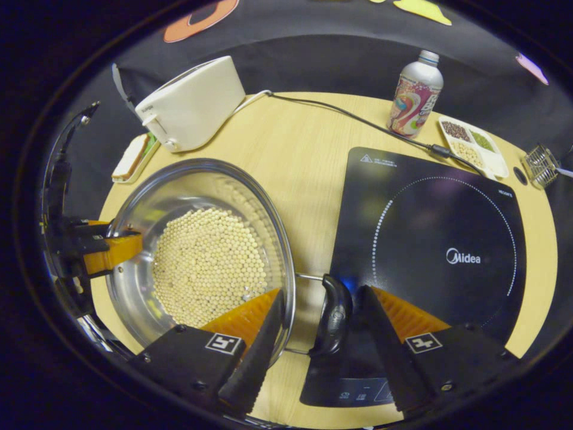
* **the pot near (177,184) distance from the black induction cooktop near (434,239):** 29 centimeters
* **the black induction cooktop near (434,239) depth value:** 15 centimeters
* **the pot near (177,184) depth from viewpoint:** 21 centimeters
